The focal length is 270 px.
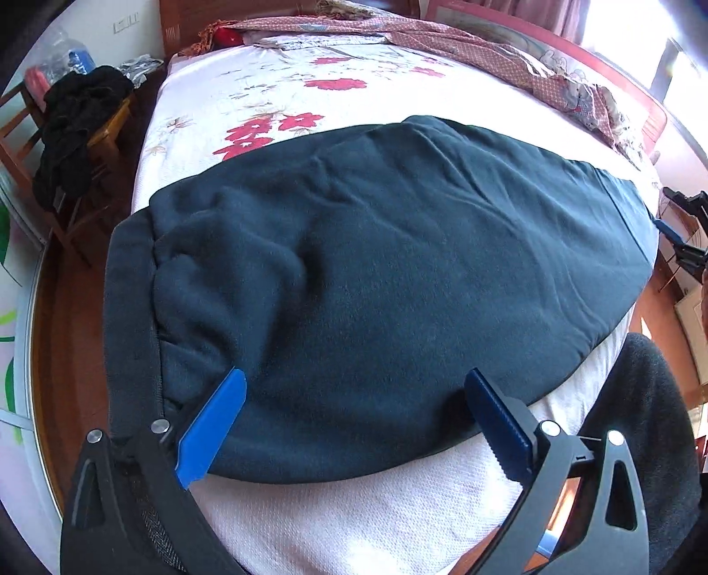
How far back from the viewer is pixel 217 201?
0.452 feet

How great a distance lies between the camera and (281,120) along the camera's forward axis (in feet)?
0.845

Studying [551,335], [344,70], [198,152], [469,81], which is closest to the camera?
[551,335]

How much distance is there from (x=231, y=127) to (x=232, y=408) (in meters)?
0.305

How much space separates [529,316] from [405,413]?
0.098 metres

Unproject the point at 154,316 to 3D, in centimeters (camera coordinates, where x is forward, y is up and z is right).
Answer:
(10.4, -0.9, -9.5)

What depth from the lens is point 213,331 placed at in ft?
0.355

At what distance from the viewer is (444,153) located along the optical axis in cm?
18.2

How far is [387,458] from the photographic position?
101 millimetres

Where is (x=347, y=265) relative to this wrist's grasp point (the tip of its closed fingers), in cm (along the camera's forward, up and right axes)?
(0.3, 5.1, -0.3)

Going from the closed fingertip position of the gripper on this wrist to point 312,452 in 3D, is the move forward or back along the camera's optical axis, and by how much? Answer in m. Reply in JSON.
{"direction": "back", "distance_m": 0.033}

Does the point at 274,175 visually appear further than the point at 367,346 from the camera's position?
Yes

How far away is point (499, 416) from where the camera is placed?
7.8cm

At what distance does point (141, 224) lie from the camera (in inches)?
4.73

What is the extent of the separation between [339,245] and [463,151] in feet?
0.465

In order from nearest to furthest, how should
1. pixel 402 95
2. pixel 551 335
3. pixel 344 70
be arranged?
pixel 551 335 < pixel 402 95 < pixel 344 70

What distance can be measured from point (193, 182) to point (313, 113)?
20.5 cm

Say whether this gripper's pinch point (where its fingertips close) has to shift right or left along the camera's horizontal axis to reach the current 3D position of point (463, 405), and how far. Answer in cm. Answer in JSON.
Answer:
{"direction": "right", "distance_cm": 5.1}

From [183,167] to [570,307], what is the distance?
0.356m

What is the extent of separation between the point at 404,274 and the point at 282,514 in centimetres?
13.7

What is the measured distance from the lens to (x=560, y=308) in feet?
0.484

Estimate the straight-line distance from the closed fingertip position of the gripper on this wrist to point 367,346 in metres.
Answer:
0.020

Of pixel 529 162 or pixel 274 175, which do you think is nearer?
pixel 274 175

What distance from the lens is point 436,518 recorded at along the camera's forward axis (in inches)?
4.01

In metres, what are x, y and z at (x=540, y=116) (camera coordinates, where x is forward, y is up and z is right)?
(0.437, 0.446, 0.458)

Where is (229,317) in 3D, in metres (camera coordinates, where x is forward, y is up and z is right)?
(0.112, -0.009, -0.055)

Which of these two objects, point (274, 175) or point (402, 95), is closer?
point (274, 175)
